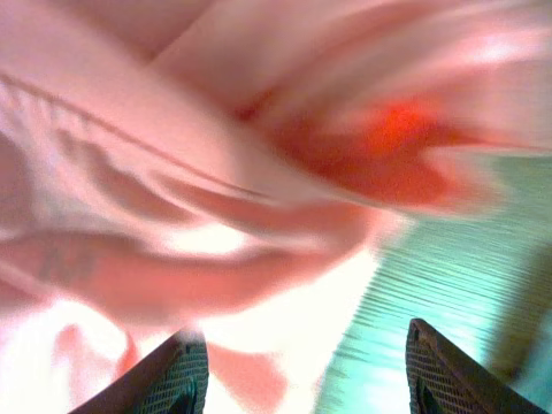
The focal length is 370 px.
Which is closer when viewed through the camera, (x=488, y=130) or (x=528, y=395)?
(x=488, y=130)

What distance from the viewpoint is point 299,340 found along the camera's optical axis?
0.551ft

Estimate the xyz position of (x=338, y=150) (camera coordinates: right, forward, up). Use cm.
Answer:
(2.4, 14.1, 2.2)

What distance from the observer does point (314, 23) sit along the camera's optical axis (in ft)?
0.415

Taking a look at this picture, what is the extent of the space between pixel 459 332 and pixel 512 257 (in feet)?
0.141

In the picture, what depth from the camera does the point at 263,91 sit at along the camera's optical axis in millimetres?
134

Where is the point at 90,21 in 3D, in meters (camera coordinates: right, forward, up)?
(-0.061, 0.129, 0.062)

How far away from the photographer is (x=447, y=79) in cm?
13.1

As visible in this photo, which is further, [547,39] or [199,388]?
[547,39]

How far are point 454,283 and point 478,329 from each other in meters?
0.029

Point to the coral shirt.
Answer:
[171,173]

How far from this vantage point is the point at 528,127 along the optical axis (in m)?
0.135

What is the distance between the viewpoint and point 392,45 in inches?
5.03

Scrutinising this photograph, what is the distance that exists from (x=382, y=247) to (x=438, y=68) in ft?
0.237

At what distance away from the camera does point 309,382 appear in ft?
0.579

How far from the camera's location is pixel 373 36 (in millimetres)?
127

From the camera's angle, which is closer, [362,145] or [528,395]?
[362,145]
